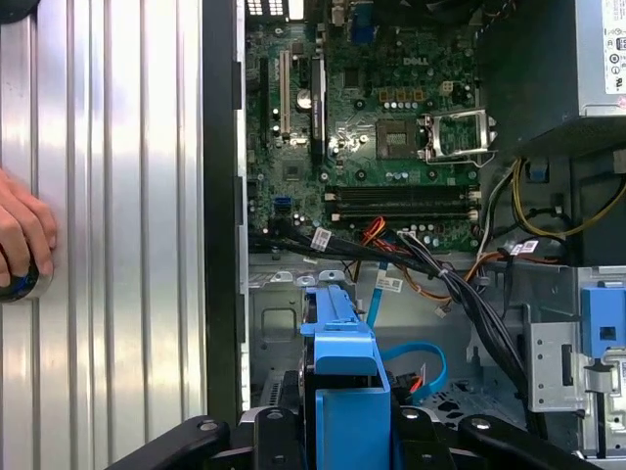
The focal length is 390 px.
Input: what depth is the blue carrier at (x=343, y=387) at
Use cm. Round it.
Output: 12 centimeters
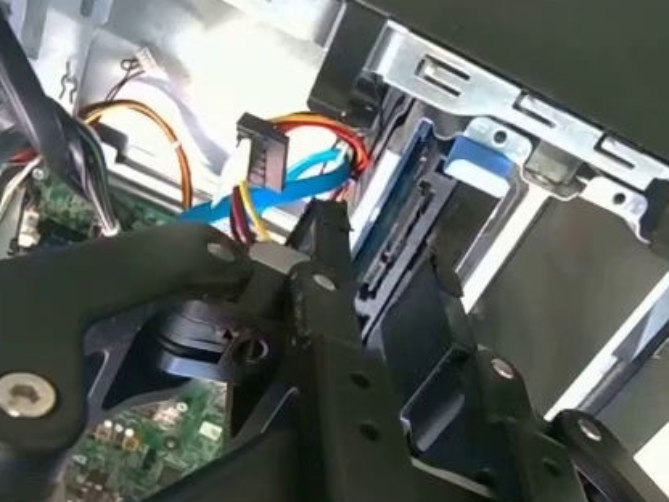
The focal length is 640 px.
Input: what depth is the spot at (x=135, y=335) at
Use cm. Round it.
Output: 10 centimeters
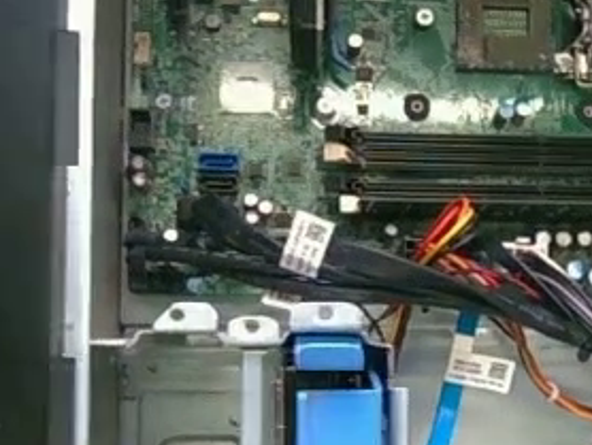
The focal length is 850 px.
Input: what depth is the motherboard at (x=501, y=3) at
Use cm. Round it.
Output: 37 centimeters
